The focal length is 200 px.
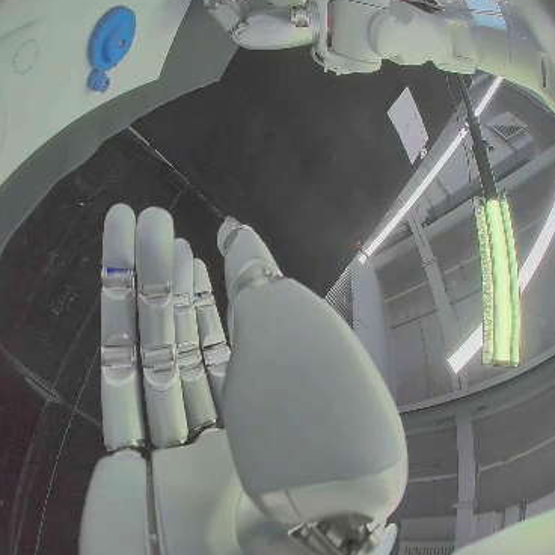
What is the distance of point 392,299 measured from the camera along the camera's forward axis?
2.80m

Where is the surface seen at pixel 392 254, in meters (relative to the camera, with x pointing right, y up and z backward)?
(1.853, 0.330, -3.008)

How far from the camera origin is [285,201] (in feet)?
3.28

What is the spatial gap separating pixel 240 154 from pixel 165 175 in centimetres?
34.8

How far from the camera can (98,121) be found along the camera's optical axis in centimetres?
18.0

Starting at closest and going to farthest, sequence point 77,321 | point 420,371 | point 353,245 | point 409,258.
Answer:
point 77,321
point 353,245
point 420,371
point 409,258

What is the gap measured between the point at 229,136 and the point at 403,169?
0.98 meters

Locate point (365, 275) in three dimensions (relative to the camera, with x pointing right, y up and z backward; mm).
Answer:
(1211, 41, -2671)

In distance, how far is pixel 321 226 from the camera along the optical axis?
1.10 metres

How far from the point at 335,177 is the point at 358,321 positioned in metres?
1.45

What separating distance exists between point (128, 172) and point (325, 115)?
89.3cm

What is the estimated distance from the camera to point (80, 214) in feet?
1.60

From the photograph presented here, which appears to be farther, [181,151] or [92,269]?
[181,151]

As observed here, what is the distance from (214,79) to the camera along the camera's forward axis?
0.53 meters

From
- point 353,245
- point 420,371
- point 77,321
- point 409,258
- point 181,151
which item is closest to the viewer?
point 77,321

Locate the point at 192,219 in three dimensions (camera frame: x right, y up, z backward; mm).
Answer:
(-374, 214, -845)

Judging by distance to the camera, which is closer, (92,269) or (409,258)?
(92,269)

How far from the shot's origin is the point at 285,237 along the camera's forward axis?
107.8cm

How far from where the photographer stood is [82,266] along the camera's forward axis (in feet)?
1.60

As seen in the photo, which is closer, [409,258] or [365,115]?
[365,115]

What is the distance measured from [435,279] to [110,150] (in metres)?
2.88

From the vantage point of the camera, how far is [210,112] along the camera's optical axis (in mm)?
753

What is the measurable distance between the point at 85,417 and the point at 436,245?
11.794ft
